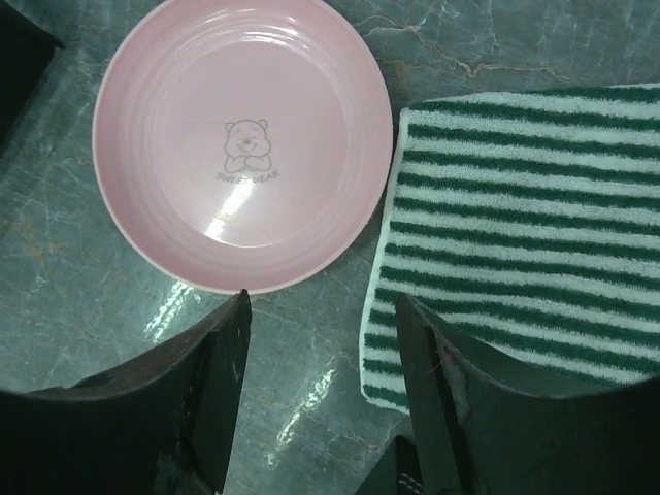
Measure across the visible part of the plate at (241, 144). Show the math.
Actual span: about 19.7 cm
Opposite edges: (93, 146), (391, 146)
Apparent span = 391 - 93 = 298 px
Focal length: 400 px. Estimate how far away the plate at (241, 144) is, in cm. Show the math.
Distance from the camera = focal length * actual span / apparent span = 400 * 19.7 / 298 = 26.4 cm
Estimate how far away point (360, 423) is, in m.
0.287
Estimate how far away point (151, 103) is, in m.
0.275
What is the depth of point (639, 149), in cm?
23.8
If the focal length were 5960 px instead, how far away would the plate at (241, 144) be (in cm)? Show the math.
Distance from the camera = focal length * actual span / apparent span = 5960 * 19.7 / 298 = 394.0 cm
